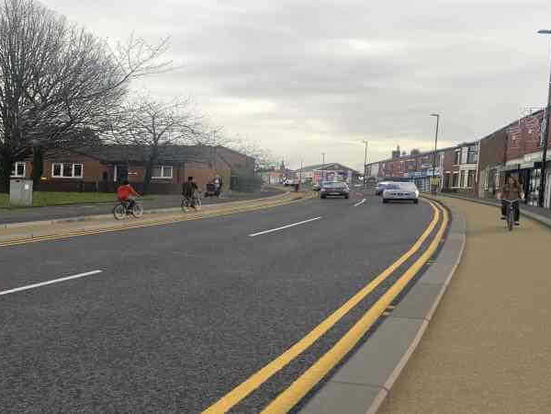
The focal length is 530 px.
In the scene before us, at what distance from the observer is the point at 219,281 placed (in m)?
7.18

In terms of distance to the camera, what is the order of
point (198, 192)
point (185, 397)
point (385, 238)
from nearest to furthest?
point (185, 397), point (385, 238), point (198, 192)

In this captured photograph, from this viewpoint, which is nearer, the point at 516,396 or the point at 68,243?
the point at 516,396

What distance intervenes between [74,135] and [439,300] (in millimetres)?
27115

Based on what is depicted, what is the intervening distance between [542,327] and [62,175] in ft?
173

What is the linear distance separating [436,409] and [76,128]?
95.7 feet

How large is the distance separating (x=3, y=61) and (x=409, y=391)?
29587mm

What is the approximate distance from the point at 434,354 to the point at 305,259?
16.4 ft

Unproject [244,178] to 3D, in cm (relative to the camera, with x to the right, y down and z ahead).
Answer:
(-340, -313, 5923)

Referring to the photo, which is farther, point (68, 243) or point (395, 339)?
point (68, 243)

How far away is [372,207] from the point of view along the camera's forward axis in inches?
1023

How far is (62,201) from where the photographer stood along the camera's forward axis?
25.5m

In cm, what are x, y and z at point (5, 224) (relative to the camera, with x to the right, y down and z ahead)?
(-746, 50, 1501)

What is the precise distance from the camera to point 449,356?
4269mm

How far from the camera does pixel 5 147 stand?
29.0 meters

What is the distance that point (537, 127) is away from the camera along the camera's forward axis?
35800 mm

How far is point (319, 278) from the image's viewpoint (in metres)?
7.53

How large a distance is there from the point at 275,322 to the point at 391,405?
198 centimetres

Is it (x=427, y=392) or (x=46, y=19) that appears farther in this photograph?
(x=46, y=19)

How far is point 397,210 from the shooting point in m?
23.9

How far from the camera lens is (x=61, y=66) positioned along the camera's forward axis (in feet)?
92.6

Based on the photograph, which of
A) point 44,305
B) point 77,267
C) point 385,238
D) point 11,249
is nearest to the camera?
point 44,305

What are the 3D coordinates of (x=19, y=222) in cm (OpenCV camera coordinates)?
(-747, 44, 1581)
